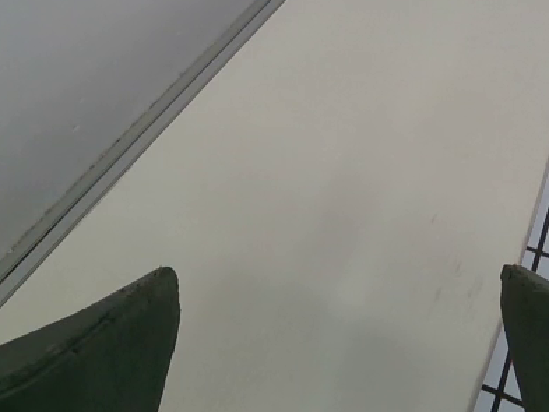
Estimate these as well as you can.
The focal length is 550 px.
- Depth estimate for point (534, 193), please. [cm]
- 29.9 centimeters.
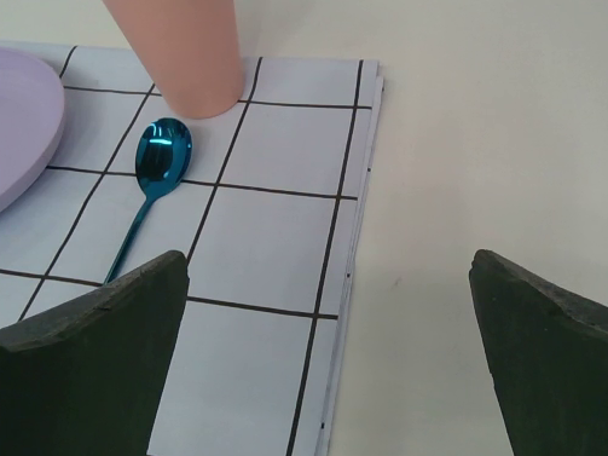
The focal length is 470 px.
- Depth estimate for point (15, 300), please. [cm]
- 28.8 centimeters.
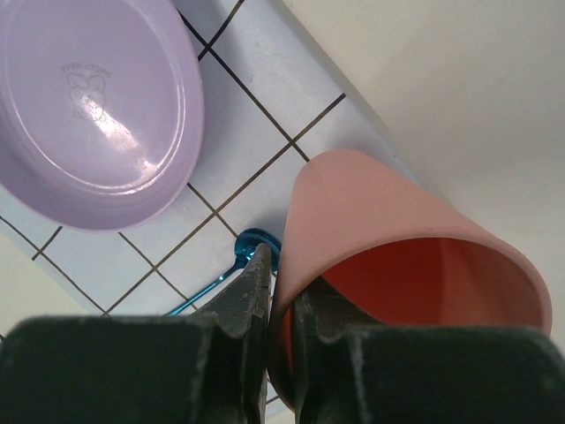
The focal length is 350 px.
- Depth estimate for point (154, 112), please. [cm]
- 24.5 centimeters.
